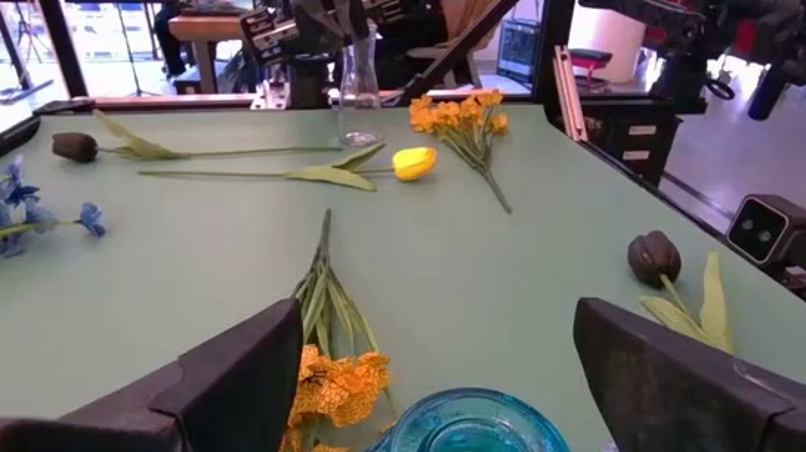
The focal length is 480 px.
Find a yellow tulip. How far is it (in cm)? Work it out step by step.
Location: (414, 160)
Edges: (393, 167), (435, 159)
Apparent span = √((435 - 393)² + (167 - 159)²) = 43 px
Real span ≈ 4.6 cm
Depth = focal length × real span / apparent span = 480 × 4.6 / 43 = 51.3 cm
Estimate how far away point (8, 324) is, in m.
0.31
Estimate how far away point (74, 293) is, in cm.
34.3
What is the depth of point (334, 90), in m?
0.71
